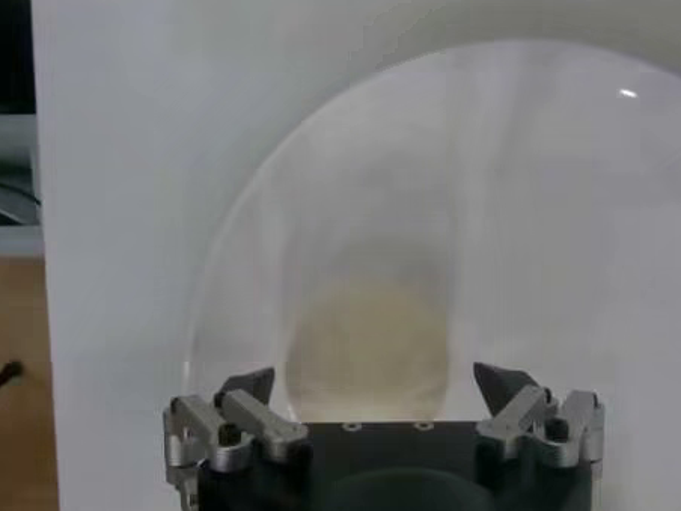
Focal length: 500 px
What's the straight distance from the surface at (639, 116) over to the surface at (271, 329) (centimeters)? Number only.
20.1
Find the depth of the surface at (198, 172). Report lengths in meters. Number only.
0.250
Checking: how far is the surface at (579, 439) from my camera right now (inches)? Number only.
5.7
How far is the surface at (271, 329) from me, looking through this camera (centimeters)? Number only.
24.3
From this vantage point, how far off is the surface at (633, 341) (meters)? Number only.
0.245
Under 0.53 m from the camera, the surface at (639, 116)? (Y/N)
Y
